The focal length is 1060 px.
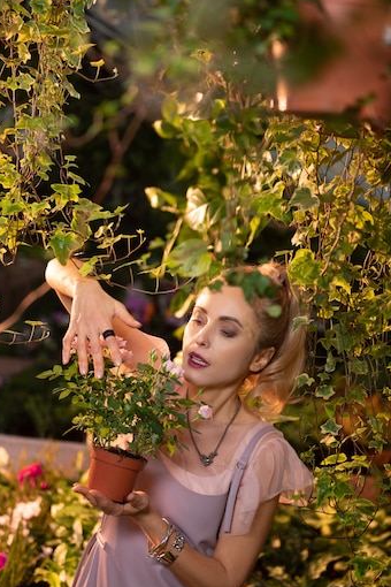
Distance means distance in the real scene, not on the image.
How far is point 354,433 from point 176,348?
4.13 metres

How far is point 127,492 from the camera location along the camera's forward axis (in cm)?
193

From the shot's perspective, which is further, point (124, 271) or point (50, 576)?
point (124, 271)

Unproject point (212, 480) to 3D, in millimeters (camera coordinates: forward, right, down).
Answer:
(2126, 33, 375)

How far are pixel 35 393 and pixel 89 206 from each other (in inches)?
156

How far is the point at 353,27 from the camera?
4.50 ft

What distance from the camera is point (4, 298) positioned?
25.8ft

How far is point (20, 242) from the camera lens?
222 centimetres

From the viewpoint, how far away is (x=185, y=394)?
2210 mm

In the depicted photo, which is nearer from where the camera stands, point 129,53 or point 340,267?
point 129,53

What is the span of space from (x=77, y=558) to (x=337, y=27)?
8.10 feet

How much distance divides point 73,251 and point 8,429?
3763mm

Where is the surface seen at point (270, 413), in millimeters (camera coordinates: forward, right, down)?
(2329, 166, 264)

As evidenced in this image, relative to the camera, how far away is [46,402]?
19.0 ft

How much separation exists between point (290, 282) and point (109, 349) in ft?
1.22

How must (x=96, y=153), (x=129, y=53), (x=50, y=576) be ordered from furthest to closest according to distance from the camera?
1. (x=96, y=153)
2. (x=50, y=576)
3. (x=129, y=53)

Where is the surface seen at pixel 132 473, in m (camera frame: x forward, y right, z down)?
(1.93, -0.11, 0.33)

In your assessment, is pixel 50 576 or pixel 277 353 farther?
pixel 50 576

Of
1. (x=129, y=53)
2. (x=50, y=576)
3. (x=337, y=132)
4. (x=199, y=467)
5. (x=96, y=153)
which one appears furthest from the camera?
(x=96, y=153)

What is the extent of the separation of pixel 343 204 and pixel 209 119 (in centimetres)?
55

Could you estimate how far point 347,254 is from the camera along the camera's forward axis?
2.03 metres

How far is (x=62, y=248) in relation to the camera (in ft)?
6.76

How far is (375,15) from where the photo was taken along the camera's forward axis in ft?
4.53
